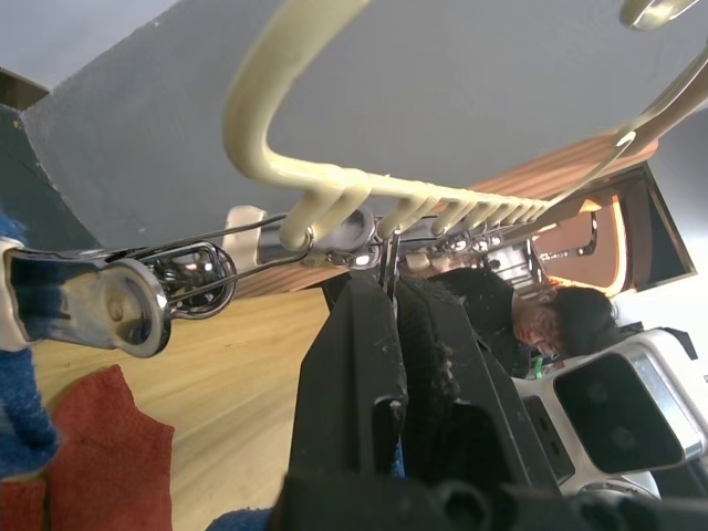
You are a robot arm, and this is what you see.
In terms of distance to the camera, between point 242,117 and point 540,166 the larger belongs to point 540,166.
The camera is separated from point 293,61 by 7.7 centimeters.
Point 254,434 lies at roughly 41.0 centimeters from the camera.
The z-distance from the camera to point 74,511 is 25.6 centimeters.
